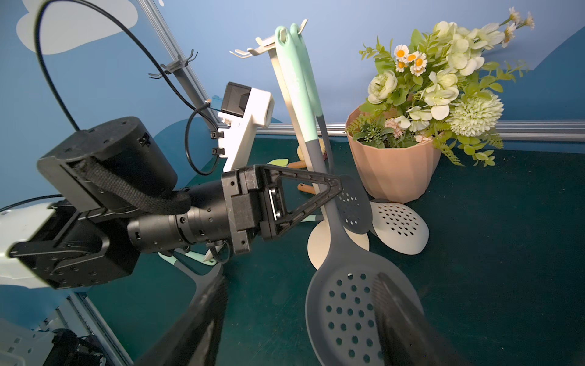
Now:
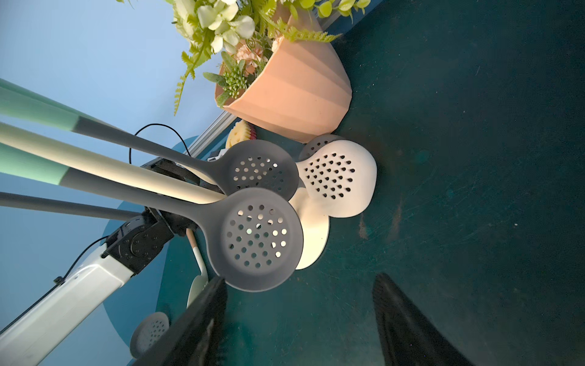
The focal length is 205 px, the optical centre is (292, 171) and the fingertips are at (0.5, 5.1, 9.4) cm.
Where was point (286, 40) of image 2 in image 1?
[431, 143]
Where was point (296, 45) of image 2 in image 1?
[432, 149]
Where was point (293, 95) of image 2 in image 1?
[404, 170]
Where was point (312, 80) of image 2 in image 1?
[420, 171]
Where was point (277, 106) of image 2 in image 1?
[389, 168]
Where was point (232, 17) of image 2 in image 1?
[423, 119]
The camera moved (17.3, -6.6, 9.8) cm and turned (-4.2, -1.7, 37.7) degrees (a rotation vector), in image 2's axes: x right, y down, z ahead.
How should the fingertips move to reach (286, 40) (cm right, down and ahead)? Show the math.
Match in image 1: (431, 143)
Lens distortion: small
Without the rotation = (431, 143) rotated by (4.2, 1.7, -37.7) degrees = (390, 42)
Shift in x = 390 - 286 = 104 px
Pixels from centre = 390 - 292 = 98 px
Depth = (focal length * move right - pixels from centre * move ahead) / shift = (205 * 17.3 - 98 * 9.8) / 104 = (3546.5 - 960.4) / 104 = 2586.1 / 104 = 24.9 cm
Right of the camera ~ -0.8 cm
Down from the camera ~ -14.8 cm
Offset = (right, down, depth) - fingertips = (-0.8, -14.8, 24.9) - (0.5, 5.1, 9.4) = (-1.3, -19.9, 15.5) cm
Between the fingers? no
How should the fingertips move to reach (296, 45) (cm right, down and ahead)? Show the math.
Match in image 1: (432, 149)
Lens distortion: small
Without the rotation = (432, 149) rotated by (4.2, 1.7, -37.7) degrees = (395, 47)
Shift in x = 395 - 296 = 99 px
Pixels from centre = 395 - 292 = 103 px
Depth = (focal length * move right - pixels from centre * move ahead) / shift = (205 * 17.3 - 103 * 9.8) / 99 = (3546.5 - 1009.4) / 99 = 2537.1 / 99 = 25.6 cm
Right of the camera ~ 0.4 cm
Down from the camera ~ -14.6 cm
Offset = (right, down, depth) - fingertips = (0.4, -14.6, 25.6) - (0.5, 5.1, 9.4) = (-0.1, -19.7, 16.2) cm
Between the fingers? no
